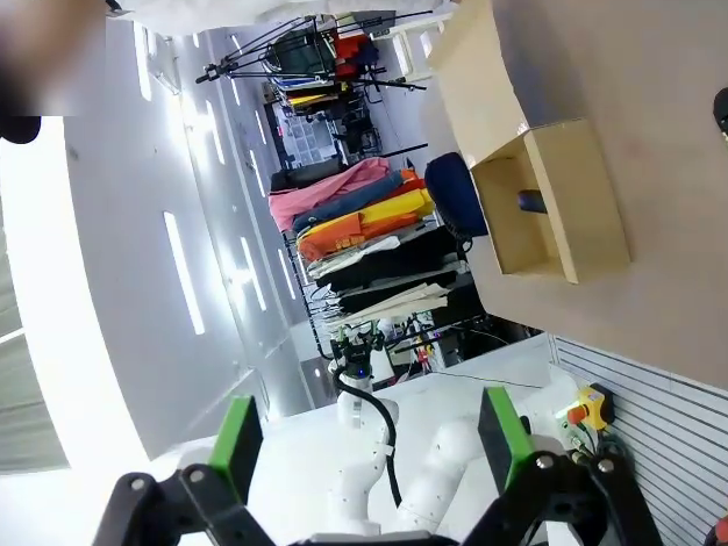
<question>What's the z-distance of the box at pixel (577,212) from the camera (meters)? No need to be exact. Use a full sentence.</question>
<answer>In this image, the depth of the box at pixel (577,212) is roughly 0.43m.</answer>
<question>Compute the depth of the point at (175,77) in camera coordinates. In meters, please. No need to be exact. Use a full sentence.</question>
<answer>Along the camera's viewing axis, the point at (175,77) is 4.04m out.</answer>
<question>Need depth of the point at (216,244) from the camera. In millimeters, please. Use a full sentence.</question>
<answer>From the viewpoint of this photo, the point at (216,244) is 4410mm away.</answer>
